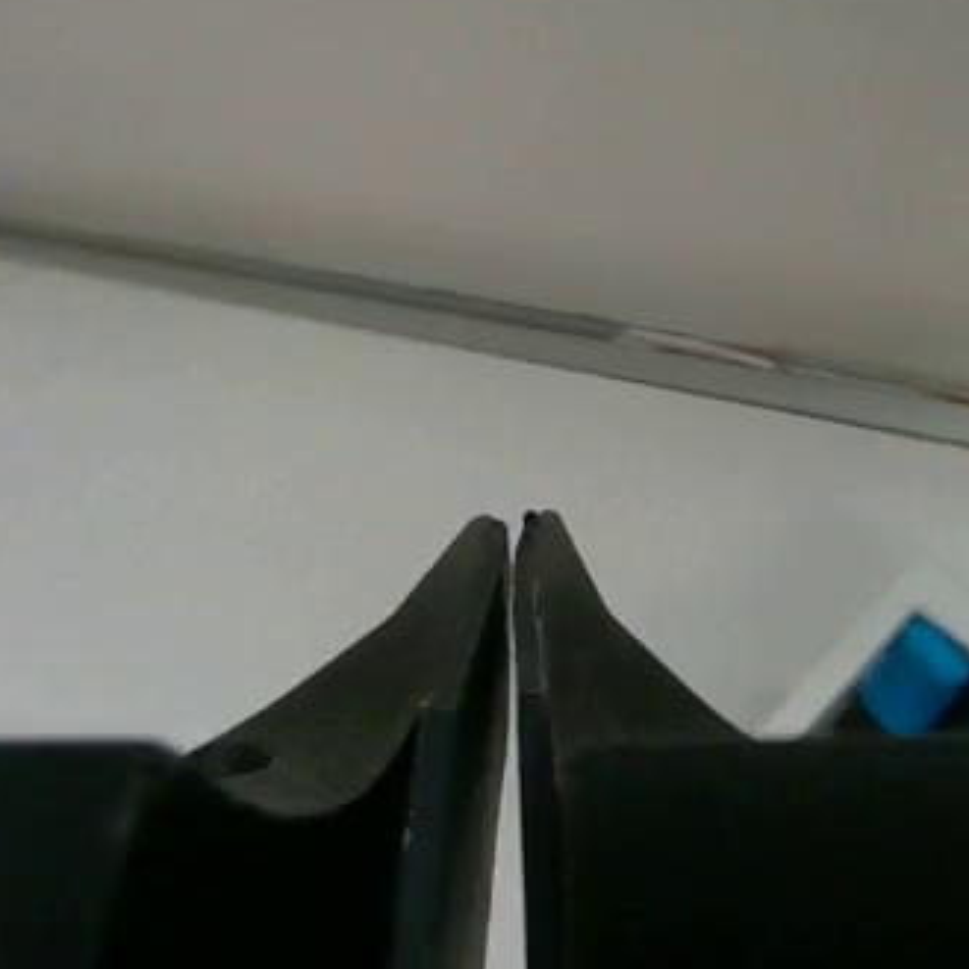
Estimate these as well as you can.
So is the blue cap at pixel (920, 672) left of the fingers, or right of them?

right

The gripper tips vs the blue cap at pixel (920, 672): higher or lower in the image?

higher

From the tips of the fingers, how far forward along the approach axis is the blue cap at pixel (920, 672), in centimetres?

roughly 8.8 cm

